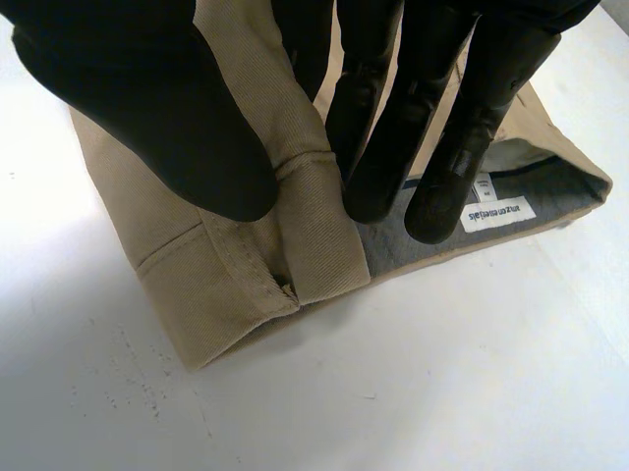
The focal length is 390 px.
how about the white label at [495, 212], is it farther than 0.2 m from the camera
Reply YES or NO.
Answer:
YES
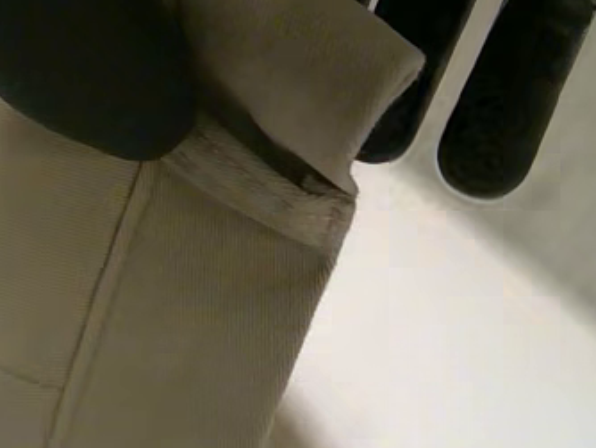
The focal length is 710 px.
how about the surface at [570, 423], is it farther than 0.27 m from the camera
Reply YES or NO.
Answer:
YES
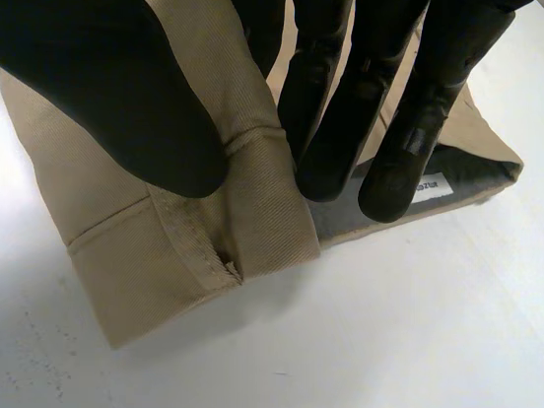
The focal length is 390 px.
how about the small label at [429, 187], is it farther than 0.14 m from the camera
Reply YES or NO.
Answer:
YES
